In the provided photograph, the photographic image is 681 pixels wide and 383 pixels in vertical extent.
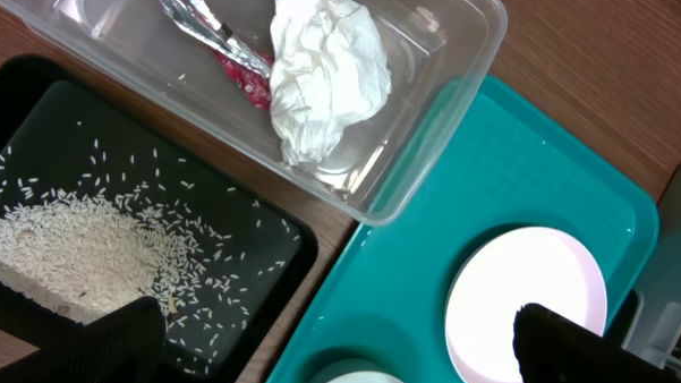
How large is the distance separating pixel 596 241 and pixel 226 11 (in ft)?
1.478

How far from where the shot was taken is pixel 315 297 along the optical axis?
1.129 ft

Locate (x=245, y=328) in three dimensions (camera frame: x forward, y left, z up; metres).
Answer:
(0.342, 0.088, -0.127)

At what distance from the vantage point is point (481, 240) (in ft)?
1.253

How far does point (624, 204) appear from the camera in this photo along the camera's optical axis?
1.348 feet

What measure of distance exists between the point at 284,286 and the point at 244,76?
0.191m

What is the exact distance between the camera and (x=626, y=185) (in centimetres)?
39.8

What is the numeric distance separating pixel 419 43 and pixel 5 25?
1.138 ft

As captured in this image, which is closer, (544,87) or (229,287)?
(229,287)

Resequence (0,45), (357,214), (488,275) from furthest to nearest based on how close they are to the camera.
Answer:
(488,275)
(0,45)
(357,214)

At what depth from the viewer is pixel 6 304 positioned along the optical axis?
11.90 inches

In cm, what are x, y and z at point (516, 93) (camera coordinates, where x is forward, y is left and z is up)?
(36.4, -17.5, 9.8)

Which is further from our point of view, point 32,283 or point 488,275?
point 488,275

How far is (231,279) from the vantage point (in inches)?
13.23

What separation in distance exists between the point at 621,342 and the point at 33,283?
57.0 centimetres

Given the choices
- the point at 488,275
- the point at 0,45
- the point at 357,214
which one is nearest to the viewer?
the point at 357,214

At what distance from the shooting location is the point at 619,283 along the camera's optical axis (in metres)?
0.410

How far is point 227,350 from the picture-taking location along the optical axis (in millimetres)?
340

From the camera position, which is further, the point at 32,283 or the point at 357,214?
the point at 32,283

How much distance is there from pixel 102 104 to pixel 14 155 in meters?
0.080

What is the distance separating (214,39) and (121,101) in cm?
10.2

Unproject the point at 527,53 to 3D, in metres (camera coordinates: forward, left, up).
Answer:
(0.380, -0.195, 0.144)

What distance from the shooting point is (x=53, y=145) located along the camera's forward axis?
0.301 m
